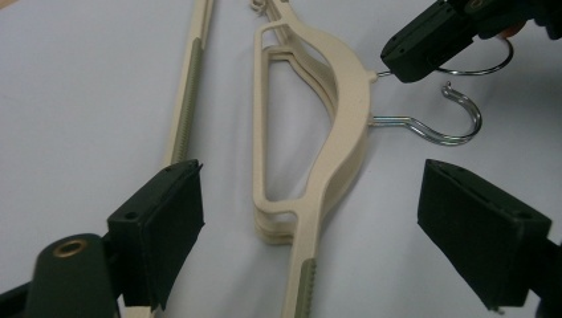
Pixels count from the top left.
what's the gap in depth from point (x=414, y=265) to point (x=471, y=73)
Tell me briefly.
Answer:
The extra depth of point (x=471, y=73) over point (x=414, y=265) is 2.8 in.
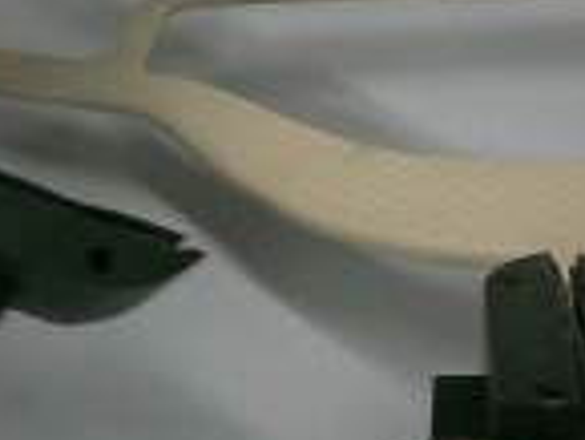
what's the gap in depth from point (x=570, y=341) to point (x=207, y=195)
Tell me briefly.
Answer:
The extra depth of point (x=207, y=195) over point (x=570, y=341) is 3.7 in.
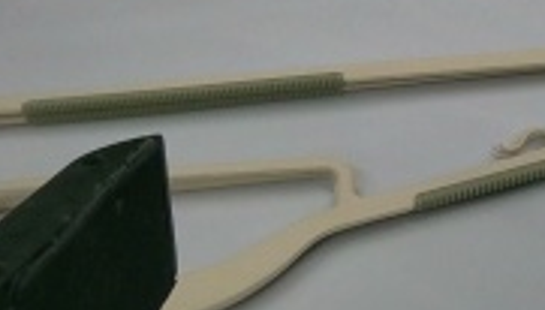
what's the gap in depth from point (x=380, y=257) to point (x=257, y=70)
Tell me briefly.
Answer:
The extra depth of point (x=257, y=70) over point (x=380, y=257) is 3.6 in.
